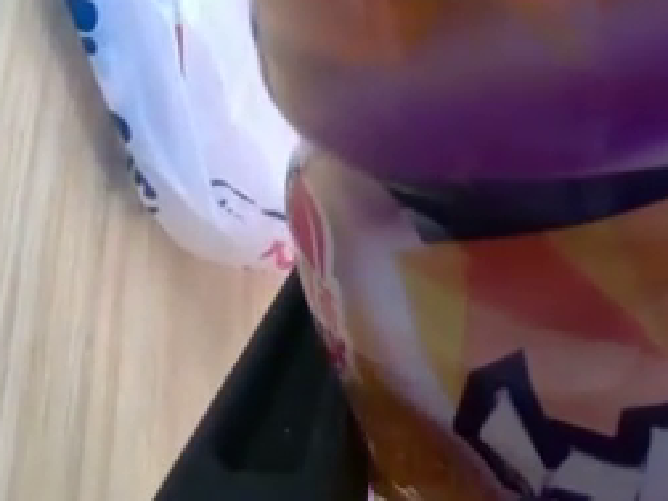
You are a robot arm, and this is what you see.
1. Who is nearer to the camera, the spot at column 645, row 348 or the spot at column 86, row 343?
The spot at column 645, row 348, by the look of it.
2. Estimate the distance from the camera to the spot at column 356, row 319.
7.5 centimetres from the camera.
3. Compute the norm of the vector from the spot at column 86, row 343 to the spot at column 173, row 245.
Somewhere around 6.2 centimetres.
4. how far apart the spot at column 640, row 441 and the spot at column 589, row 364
About 0.9 centimetres, straight-line.
